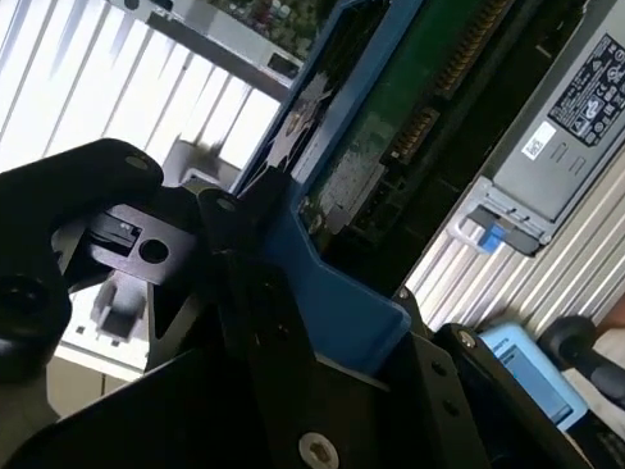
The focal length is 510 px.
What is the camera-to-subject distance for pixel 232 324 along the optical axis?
0.274 feet

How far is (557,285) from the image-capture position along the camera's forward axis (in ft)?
2.045

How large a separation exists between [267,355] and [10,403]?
1.39 inches

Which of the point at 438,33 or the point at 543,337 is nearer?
the point at 438,33

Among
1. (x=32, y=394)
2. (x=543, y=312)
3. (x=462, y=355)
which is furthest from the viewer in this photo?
(x=543, y=312)

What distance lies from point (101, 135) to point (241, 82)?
5.56 inches

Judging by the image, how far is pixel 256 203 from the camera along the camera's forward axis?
0.457ft

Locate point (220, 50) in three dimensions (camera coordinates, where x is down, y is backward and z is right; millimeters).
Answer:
(-153, -418, -77)

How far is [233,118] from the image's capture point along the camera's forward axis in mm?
483

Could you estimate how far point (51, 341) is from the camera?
2.59 inches

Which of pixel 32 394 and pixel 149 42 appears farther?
pixel 149 42

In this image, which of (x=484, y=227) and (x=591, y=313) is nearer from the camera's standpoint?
(x=484, y=227)

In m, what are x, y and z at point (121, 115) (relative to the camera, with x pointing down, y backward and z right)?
(-0.111, -0.465, -0.180)

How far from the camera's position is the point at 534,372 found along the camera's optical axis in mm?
638

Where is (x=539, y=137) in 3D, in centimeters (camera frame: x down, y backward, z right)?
(-6.9, -36.7, 16.1)

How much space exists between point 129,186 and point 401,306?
0.065m

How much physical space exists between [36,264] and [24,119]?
17.89 inches

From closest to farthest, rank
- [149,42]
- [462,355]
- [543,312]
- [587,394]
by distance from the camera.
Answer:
[462,355] < [149,42] < [543,312] < [587,394]

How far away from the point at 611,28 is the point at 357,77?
0.297m

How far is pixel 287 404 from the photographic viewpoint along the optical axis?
0.234ft

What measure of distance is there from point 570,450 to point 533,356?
578mm

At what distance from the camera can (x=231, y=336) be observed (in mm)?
82

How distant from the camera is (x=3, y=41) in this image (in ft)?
1.398
